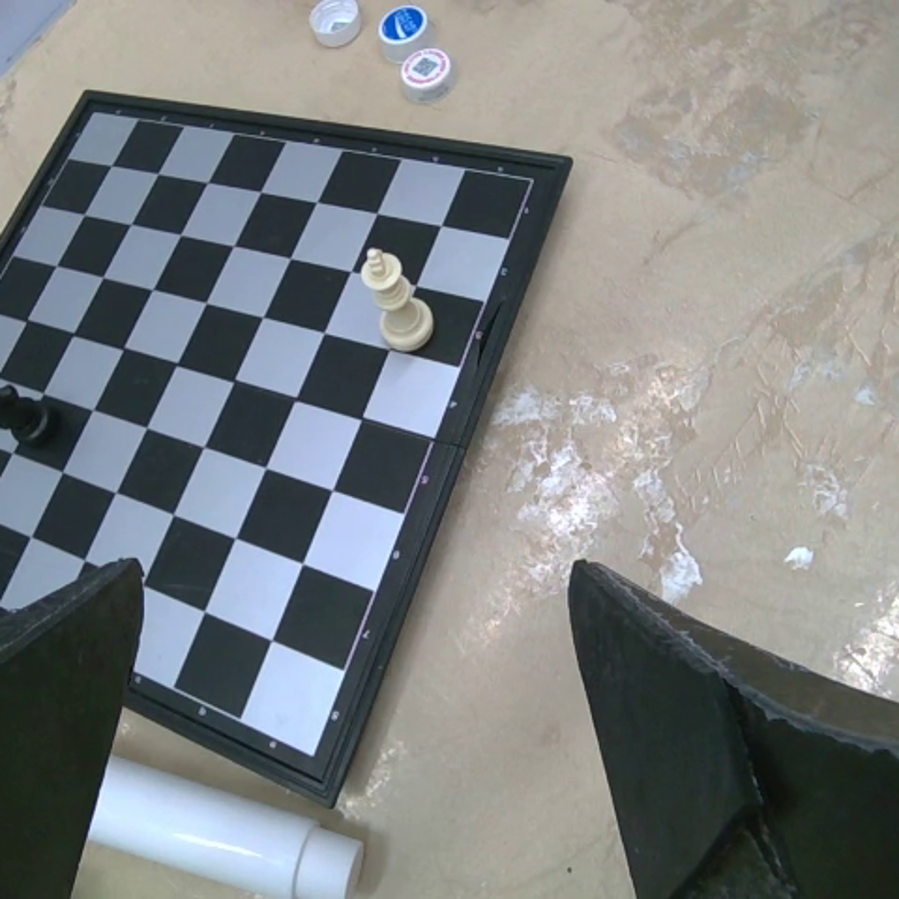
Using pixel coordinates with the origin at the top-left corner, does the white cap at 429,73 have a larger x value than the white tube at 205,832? yes
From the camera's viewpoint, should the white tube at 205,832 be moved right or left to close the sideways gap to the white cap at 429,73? right
